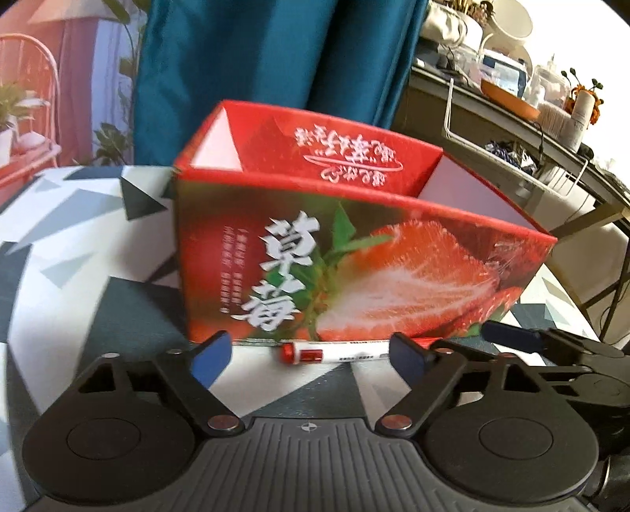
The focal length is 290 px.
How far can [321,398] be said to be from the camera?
18.5 cm

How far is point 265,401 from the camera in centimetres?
17.4

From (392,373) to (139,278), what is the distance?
0.741 ft

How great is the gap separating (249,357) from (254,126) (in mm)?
250

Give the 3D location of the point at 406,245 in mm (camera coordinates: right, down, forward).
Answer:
(57, -11, 165)

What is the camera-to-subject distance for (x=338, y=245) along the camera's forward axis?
157 millimetres

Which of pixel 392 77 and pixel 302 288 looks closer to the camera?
pixel 302 288

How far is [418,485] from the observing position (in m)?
0.038

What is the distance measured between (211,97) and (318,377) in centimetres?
38.2

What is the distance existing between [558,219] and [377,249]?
4.025 ft

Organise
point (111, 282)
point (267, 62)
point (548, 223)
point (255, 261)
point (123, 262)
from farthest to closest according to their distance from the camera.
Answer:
point (548, 223) → point (267, 62) → point (123, 262) → point (111, 282) → point (255, 261)

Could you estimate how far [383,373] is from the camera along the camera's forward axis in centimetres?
21.1

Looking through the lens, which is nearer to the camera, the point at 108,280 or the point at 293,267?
the point at 293,267

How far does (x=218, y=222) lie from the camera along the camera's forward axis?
0.136 meters

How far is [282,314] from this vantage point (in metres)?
0.185

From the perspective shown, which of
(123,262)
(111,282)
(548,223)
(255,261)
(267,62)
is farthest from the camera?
(548,223)

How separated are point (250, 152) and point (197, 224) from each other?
222 millimetres

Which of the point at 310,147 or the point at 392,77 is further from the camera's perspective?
the point at 392,77

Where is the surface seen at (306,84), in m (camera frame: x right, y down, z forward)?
(-0.005, -0.256, 0.361)

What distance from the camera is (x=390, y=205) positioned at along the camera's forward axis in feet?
0.481

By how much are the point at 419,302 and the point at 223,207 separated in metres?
0.150

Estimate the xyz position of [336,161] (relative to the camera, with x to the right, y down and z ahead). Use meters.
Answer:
(0.032, -0.129, 0.349)

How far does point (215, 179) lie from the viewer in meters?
0.123
